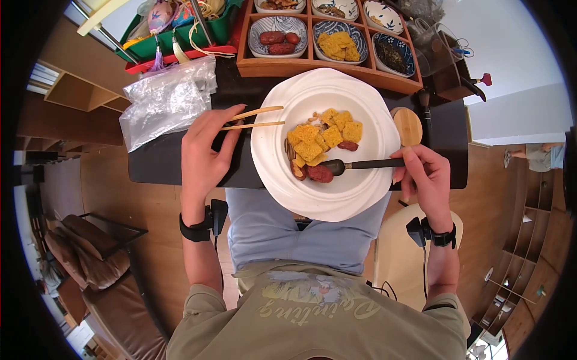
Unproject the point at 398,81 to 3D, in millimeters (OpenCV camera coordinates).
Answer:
(175, -161, 256)

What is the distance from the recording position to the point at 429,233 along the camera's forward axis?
264 millimetres

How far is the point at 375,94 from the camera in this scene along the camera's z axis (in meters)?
0.25

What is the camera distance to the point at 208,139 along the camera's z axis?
20.7 cm

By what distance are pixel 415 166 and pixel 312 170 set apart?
0.471 feet

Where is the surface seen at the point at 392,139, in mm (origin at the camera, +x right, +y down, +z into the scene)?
(148, -55, 256)

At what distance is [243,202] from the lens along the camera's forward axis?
0.46 m

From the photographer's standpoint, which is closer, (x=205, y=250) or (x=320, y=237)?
(x=205, y=250)

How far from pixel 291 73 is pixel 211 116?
0.489 feet

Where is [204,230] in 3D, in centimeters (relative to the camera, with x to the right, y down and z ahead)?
(-15.1, 9.1, 26.8)

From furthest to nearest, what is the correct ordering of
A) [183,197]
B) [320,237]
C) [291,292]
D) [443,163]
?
[320,237], [291,292], [183,197], [443,163]

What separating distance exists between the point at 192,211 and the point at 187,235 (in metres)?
0.05

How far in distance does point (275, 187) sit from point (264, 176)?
20 millimetres

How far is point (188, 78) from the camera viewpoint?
0.22 meters

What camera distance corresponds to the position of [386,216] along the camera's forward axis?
630 millimetres

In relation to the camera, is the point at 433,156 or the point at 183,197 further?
the point at 183,197

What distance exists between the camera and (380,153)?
25.7cm

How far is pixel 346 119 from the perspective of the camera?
26.8cm

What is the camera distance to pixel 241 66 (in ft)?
0.76

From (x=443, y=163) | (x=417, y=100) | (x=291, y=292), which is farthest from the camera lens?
(x=417, y=100)

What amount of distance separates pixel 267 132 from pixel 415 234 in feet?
1.02

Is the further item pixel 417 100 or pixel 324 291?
pixel 417 100

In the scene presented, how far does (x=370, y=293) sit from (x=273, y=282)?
19.6cm
